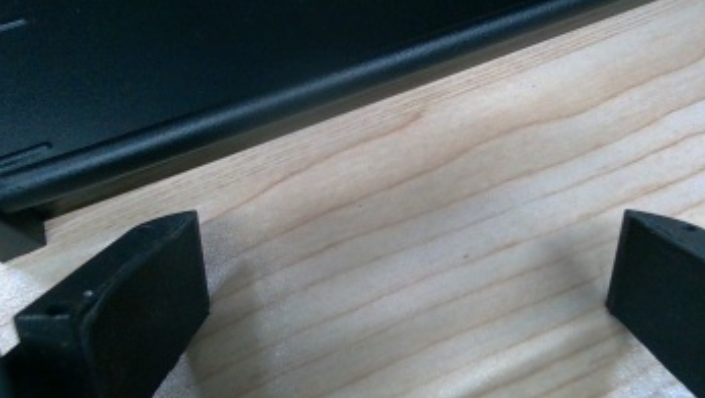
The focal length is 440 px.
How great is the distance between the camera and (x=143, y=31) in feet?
0.46

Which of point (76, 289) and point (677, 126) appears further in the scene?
point (677, 126)

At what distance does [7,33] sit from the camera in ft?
0.46

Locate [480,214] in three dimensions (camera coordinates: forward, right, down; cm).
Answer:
(13.6, 4.0, 0.5)

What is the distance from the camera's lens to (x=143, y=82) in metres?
0.13

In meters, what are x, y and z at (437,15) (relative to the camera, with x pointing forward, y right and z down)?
(0.136, 0.026, -0.057)

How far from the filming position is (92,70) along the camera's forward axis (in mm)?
134

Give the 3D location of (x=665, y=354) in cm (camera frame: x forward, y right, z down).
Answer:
(8.1, 6.0, 3.0)

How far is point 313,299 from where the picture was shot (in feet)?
0.41

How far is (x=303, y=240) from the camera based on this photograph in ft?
0.44

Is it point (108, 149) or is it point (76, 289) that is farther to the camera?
point (108, 149)

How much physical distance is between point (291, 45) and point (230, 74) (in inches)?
0.78

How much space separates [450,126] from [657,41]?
0.09 m

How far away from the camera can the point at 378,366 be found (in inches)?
4.64

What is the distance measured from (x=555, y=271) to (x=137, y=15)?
152mm

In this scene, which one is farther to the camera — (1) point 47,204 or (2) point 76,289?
(1) point 47,204

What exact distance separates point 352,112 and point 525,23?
6.1cm

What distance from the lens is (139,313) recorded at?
0.07 m

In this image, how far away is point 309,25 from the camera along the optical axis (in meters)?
0.14

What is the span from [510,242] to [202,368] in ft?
0.31

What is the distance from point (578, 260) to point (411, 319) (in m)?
0.05
